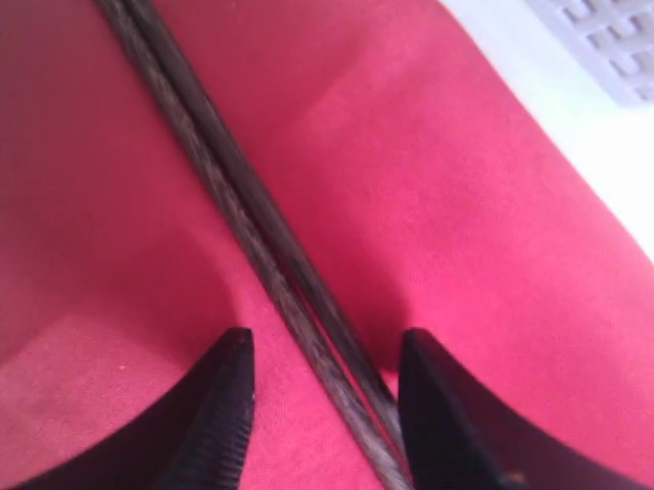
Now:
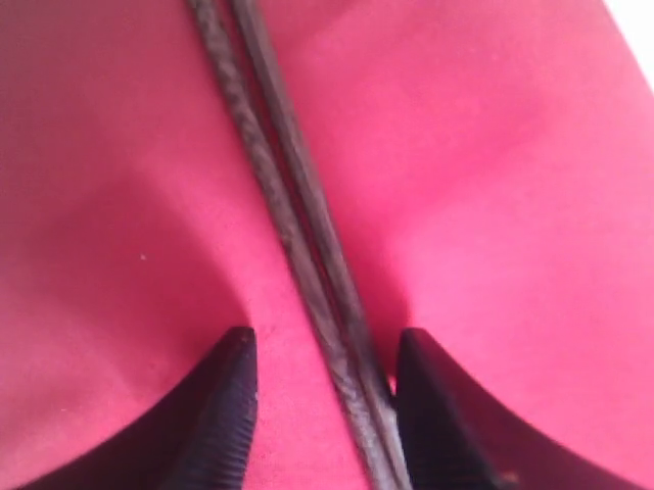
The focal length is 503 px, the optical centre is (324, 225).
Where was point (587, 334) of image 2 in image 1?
[543, 396]
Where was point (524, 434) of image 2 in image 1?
on the gripper
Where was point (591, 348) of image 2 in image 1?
[550, 410]
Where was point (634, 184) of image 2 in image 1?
[561, 255]
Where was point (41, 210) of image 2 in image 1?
[32, 338]
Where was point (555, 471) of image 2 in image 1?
on the gripper
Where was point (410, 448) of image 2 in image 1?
on the gripper
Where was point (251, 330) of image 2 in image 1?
on the gripper
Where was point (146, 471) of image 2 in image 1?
on the gripper
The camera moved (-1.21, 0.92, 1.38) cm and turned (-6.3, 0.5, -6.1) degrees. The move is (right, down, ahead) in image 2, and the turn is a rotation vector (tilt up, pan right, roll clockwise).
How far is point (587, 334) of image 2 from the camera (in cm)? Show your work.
In image 1: (543, 396)
Lens distortion: small
Corrected for the turn = (543, 396) rotated by (6.3, -0.5, 6.1) degrees = (515, 357)
Shift in x = 515 - 587 = -72 px
Pixels from centre = 515 - 324 = 191 px
Depth = (focal length × move right - pixels from centre × move ahead) / shift = (503 × (-1.21) - 191 × 1.38) / (-72) = (-608.63 - 263.58) / (-72) = -872.21 / (-72) = 12.1 cm
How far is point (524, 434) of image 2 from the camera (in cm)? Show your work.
In image 1: it moves with the camera, so can't triangulate
Depth by eye ≈ 7.5 cm
